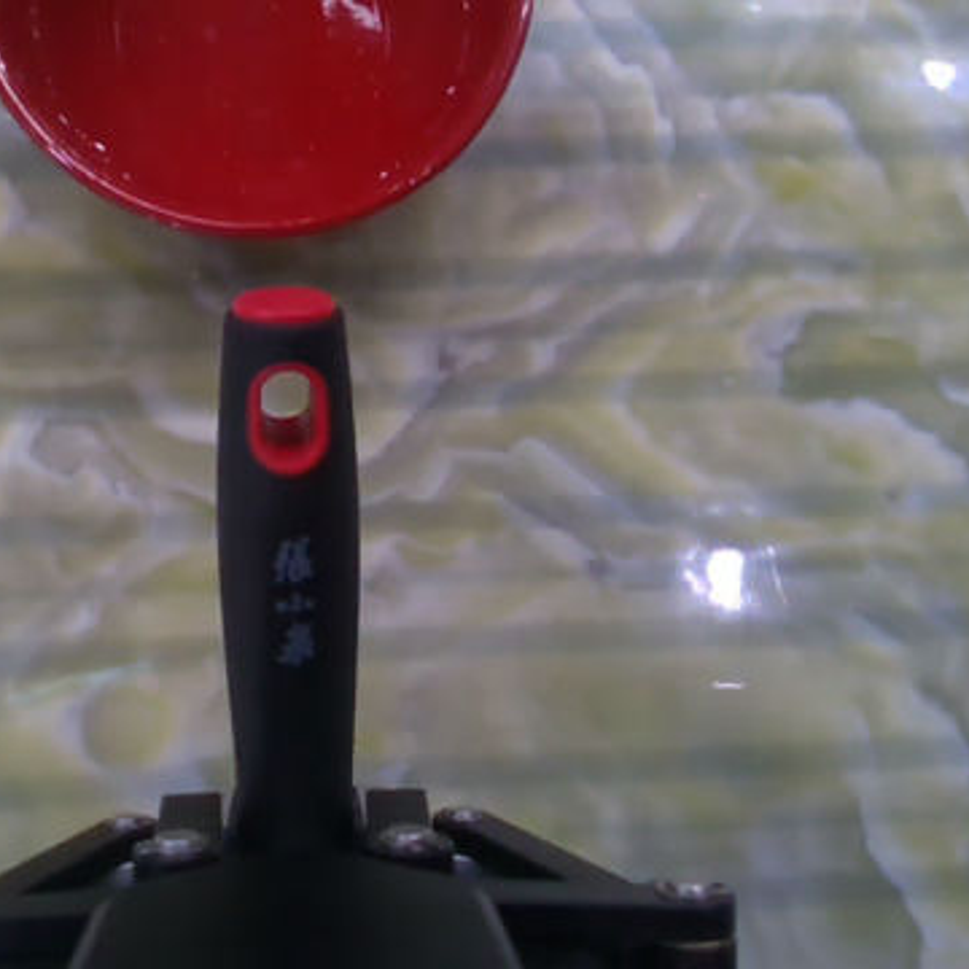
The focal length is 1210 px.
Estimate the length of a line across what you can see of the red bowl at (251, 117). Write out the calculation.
True size ≈ 13.1 cm
Opposite edges: (20, 118), (485, 118)
Size in pixels = 485 - 20 = 465 px
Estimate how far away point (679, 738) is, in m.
0.381
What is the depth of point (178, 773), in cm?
37.3
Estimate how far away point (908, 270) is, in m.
0.403
